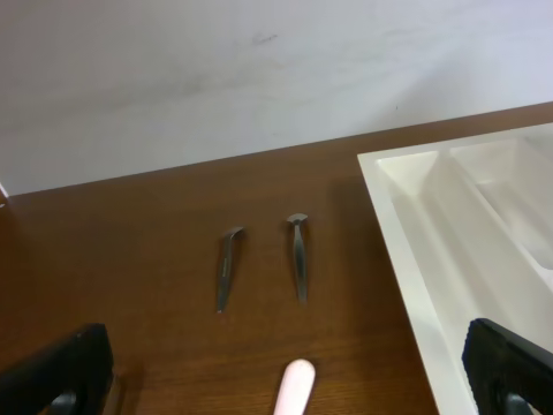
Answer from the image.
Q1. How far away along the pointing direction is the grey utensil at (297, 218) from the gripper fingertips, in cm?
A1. Around 31.2 centimetres to go.

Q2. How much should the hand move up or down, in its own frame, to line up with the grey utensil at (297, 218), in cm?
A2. You'd move 12.8 centimetres down.

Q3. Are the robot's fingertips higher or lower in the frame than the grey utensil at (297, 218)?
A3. The robot's fingertips are lower in the frame.

